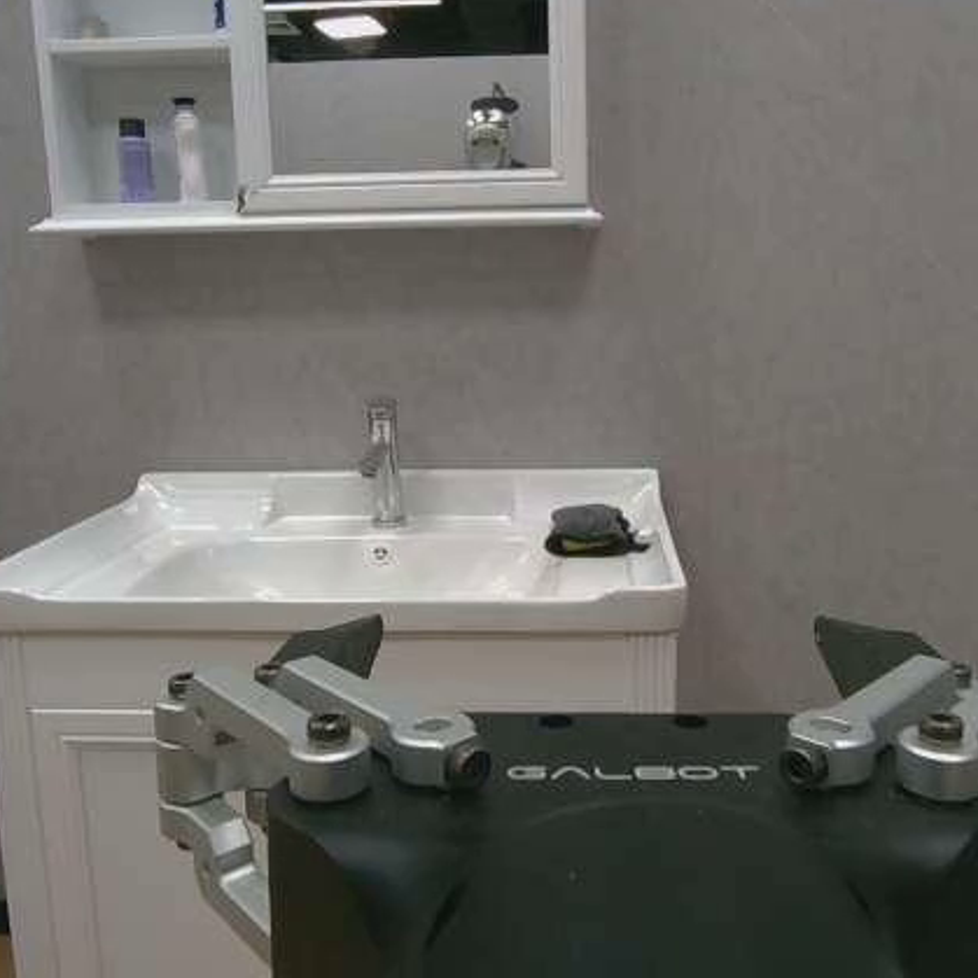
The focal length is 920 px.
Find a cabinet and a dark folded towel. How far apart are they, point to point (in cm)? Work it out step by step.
Cabinet: pixel (136, 218), depth ≈ 124.9 cm
Dark folded towel: pixel (596, 531), depth ≈ 119.0 cm
Gap in the image plane ≈ 75.7 cm
Depth gap = 124.9 - 119.0 = 5.9 cm
Straight-line distance = √(gap in the image plane² + depth gap²) = √(75.7² + 5.9²) = 75.9 cm
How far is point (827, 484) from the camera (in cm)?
138.0
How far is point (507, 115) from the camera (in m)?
1.232
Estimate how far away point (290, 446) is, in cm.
140.8
